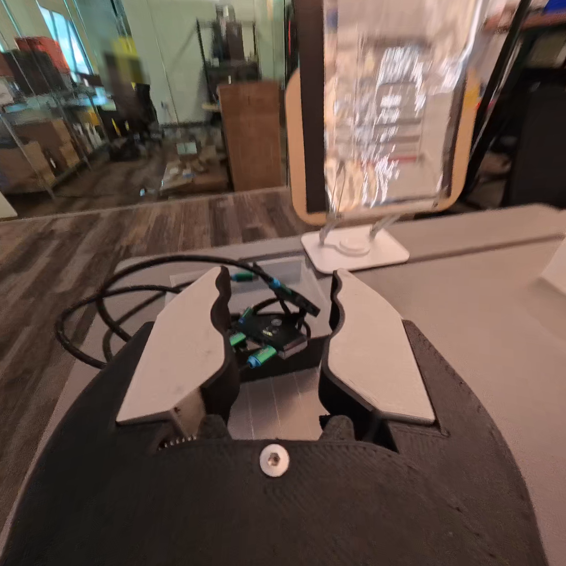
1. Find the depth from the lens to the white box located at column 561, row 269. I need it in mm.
475 millimetres
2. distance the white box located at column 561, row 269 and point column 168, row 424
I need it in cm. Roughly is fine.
69 centimetres
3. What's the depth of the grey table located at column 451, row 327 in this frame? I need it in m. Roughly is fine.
0.42 metres
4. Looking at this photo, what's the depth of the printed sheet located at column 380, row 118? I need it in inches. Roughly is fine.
16 inches
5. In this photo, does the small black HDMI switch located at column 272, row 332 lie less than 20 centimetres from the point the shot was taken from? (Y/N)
N
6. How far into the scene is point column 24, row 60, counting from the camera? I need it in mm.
2835 millimetres
